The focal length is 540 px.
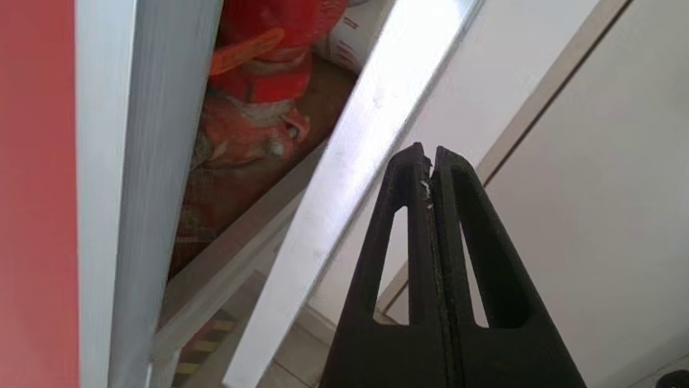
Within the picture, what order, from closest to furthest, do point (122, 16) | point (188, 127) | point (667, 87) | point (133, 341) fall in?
point (122, 16) → point (188, 127) → point (133, 341) → point (667, 87)

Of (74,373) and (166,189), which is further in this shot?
(74,373)

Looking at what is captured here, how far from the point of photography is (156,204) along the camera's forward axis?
25.6 cm

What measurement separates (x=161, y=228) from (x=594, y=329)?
0.98m

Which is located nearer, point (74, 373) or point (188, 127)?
point (188, 127)

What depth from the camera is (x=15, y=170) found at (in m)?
0.26

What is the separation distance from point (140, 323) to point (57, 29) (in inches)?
7.63

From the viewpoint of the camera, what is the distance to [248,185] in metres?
0.52

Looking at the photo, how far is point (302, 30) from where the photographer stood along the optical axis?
15.91 inches

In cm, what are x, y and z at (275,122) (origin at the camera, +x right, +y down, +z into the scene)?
(-5.8, -6.4, 48.6)

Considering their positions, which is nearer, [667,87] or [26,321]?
[26,321]

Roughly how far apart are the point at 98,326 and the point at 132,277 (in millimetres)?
45

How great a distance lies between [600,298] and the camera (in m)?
0.97

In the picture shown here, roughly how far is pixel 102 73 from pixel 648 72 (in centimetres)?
71.0

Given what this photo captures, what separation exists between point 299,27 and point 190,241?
19.5 centimetres

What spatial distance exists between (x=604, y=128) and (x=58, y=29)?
75.1cm

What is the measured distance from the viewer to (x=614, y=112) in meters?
0.75

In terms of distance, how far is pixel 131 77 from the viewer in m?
0.19

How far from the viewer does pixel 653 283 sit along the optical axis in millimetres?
893

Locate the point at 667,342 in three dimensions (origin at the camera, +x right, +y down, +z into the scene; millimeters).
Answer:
(594, 271, 960)

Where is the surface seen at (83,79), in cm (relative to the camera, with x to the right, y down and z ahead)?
(-9.1, -4.0, 20.0)

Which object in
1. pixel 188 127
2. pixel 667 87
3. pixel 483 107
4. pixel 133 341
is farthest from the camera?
pixel 483 107

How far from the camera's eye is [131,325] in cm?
32.1
